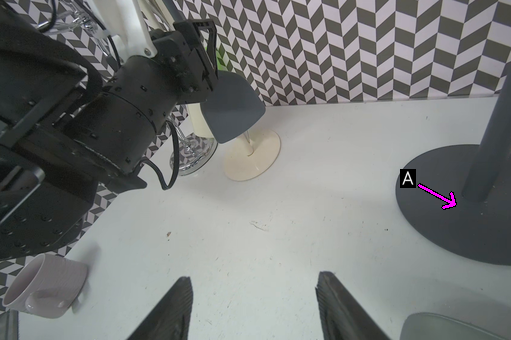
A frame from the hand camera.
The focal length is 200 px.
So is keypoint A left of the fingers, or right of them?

Right

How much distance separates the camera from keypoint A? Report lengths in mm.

About 226 millimetres

